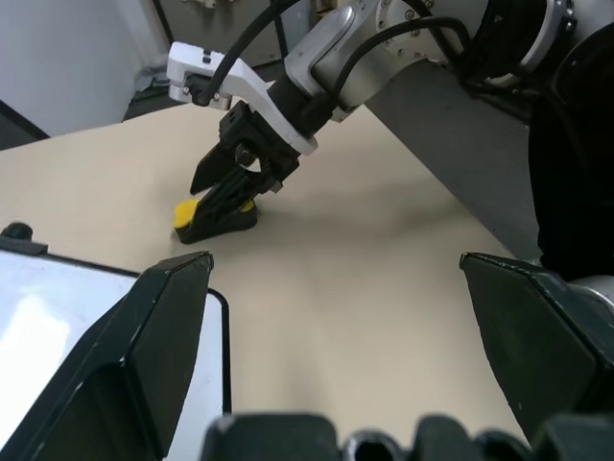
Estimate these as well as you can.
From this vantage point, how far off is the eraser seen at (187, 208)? The eraser seen at (187, 208) sits about 0.330 m away.
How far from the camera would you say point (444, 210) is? Around 0.309 m.
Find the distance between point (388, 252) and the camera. Depth: 0.281 m.
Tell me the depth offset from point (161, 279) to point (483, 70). Estimated 0.167 m.
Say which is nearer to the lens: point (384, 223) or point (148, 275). Point (148, 275), by the look of it.
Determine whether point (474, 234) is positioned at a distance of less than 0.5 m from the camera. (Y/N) Y
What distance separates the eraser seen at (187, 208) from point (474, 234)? Close to 0.236 m.
